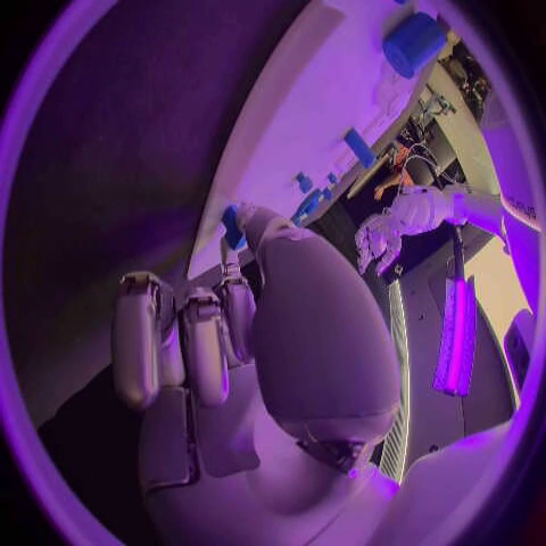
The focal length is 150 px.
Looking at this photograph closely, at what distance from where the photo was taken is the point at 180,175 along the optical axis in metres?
0.075

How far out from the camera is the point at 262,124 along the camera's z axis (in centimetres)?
6.6

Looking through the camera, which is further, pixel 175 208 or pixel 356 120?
pixel 356 120

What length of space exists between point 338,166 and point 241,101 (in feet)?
0.760

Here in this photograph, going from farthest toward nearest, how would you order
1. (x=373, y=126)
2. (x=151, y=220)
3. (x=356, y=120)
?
(x=373, y=126), (x=356, y=120), (x=151, y=220)

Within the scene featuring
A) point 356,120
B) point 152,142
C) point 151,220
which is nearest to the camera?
point 152,142

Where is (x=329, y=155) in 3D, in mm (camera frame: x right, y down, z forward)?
(70, -109, 149)

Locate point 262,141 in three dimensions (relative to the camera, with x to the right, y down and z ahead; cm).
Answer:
(-0.3, -5.8, 7.3)

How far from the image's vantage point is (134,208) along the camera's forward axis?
0.212 feet

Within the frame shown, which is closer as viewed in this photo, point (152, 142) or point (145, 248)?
point (152, 142)

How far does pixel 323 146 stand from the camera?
0.388ft

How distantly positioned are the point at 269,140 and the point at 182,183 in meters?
0.056

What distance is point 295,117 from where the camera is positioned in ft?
0.232

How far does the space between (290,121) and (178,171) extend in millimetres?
68

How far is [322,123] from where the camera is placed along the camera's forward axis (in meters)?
0.088

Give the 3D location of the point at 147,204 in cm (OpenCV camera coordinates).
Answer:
(-7.1, -3.3, 7.0)

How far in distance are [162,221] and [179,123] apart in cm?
5.5

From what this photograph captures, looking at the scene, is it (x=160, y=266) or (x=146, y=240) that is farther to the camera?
(x=160, y=266)

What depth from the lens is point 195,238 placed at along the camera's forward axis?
0.430ft

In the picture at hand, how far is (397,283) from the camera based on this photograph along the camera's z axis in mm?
2249

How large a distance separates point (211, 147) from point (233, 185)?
0.080ft

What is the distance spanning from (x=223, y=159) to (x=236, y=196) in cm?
2.1

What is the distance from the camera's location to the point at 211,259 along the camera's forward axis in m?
0.181
